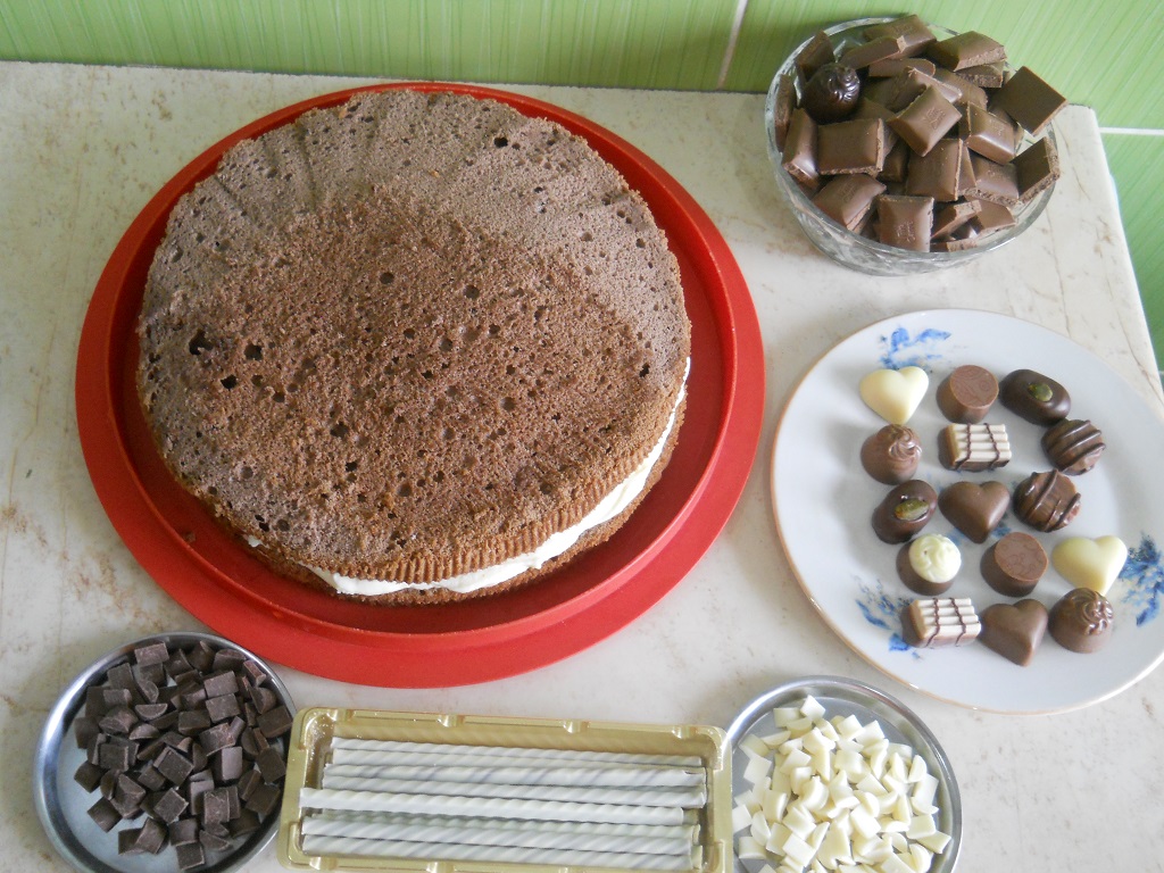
The true length of the milk chocolate chunk located at x=801, y=149, not its pixel size, is 4 cm.
The brown cake crust measures 26 cm across.
At full length, the white wafer roll located at x=488, y=809 measures close to 17 cm.
In camera coordinates, the white wafer roll located at x=488, y=809 has a depth of 62 cm.
